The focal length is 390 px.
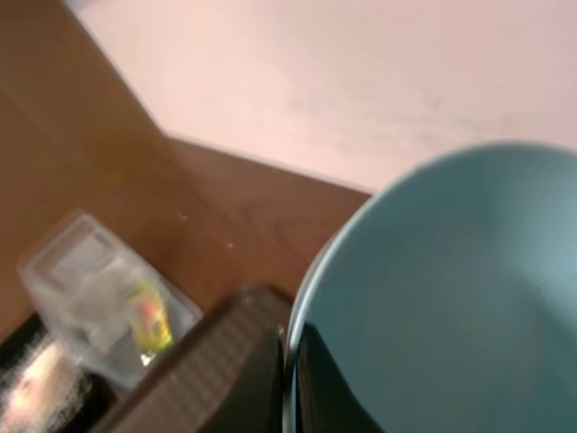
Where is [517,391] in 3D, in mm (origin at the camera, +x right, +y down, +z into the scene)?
(81, 62, 139)

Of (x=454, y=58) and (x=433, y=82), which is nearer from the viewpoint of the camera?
(x=454, y=58)

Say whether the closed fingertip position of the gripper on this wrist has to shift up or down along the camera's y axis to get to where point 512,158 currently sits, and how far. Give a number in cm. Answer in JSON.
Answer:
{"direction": "up", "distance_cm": 5.3}

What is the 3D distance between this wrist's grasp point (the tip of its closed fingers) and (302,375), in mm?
28

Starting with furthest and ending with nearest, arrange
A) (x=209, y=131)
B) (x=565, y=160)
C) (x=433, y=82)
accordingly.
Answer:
1. (x=209, y=131)
2. (x=433, y=82)
3. (x=565, y=160)

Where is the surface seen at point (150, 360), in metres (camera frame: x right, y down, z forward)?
(-0.174, 0.182, 0.489)

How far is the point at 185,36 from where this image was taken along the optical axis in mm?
604

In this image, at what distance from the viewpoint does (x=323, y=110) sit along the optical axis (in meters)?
0.496

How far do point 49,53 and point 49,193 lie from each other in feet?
1.048

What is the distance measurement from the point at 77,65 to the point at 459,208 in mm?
999

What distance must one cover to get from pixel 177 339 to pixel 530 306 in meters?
0.442

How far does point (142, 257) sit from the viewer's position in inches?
26.81

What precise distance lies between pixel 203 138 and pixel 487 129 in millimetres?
659

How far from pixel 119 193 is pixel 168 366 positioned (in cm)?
56.5

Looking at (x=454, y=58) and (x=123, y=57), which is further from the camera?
(x=123, y=57)

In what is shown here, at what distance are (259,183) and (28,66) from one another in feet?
1.944

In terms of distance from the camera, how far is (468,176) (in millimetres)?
129

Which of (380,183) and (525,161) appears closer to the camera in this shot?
(525,161)

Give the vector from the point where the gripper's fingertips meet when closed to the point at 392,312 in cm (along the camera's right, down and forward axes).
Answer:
(3.6, -0.3, 3.2)

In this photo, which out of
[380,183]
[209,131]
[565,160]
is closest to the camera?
[565,160]

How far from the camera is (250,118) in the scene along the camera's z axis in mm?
656

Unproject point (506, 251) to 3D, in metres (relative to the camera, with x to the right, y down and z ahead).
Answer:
(0.078, 0.013, 0.139)

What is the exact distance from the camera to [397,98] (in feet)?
1.299

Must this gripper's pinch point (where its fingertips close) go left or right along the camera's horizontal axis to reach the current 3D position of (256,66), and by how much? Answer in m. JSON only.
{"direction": "left", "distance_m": 0.042}

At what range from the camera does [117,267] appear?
0.624m

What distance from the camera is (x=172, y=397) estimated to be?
1.497 ft

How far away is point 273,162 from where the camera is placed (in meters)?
0.720
